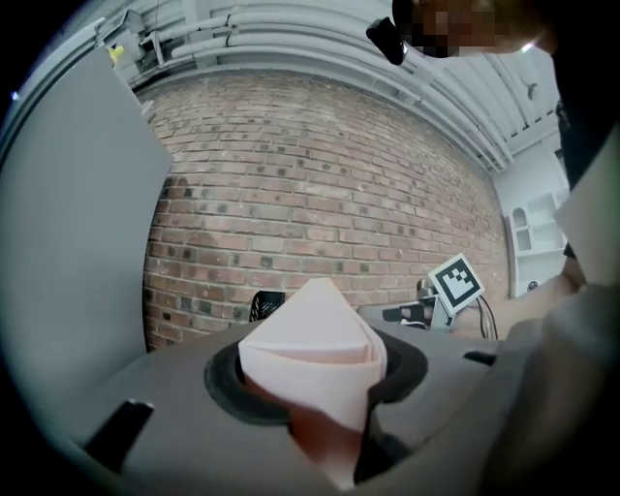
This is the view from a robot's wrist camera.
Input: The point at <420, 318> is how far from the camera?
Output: The point at <420, 318> sits about 6.4 in away.
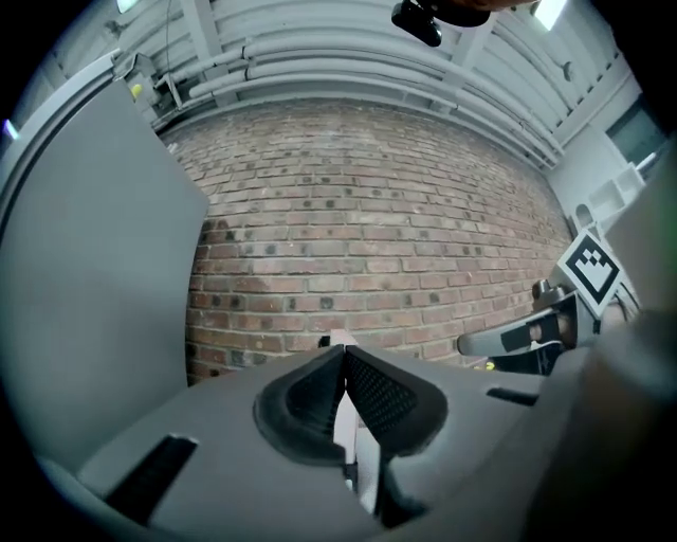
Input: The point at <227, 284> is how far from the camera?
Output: The point at <227, 284> sits about 17.9 in away.
